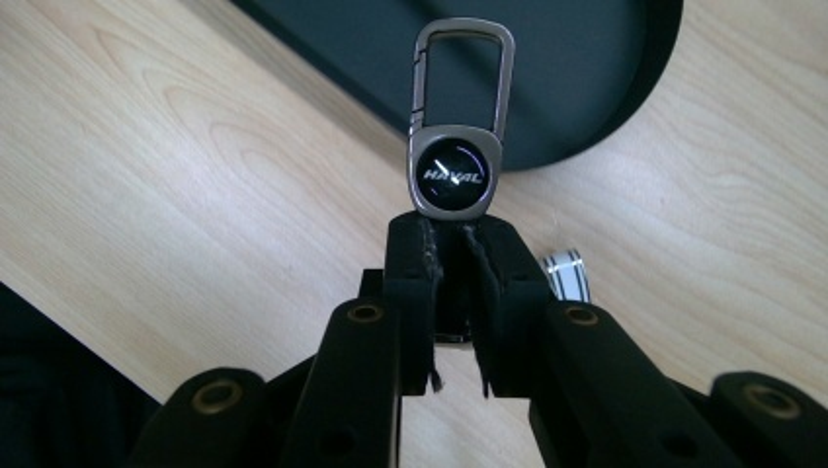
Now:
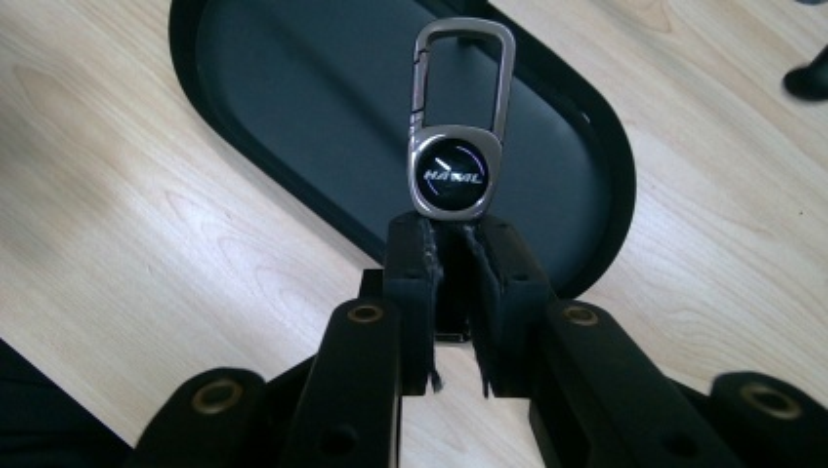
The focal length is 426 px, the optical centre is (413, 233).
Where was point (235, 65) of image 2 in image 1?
out of view
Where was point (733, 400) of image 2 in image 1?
on the gripper
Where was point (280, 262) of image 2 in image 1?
[240, 117]
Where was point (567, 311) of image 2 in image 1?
on the gripper
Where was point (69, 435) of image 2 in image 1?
[19, 340]
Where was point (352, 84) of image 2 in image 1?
out of view
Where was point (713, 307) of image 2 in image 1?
[766, 169]
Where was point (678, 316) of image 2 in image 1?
[723, 181]
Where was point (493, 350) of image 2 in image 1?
on the gripper
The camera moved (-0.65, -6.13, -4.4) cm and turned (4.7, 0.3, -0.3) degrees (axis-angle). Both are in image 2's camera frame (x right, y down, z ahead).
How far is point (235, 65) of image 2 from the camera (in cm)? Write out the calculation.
In image 1: out of view, so can't triangulate
Depth ≈ 26.8 cm
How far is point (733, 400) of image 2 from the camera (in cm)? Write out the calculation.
In image 1: it moves with the camera, so can't triangulate
Depth ≈ 5.6 cm
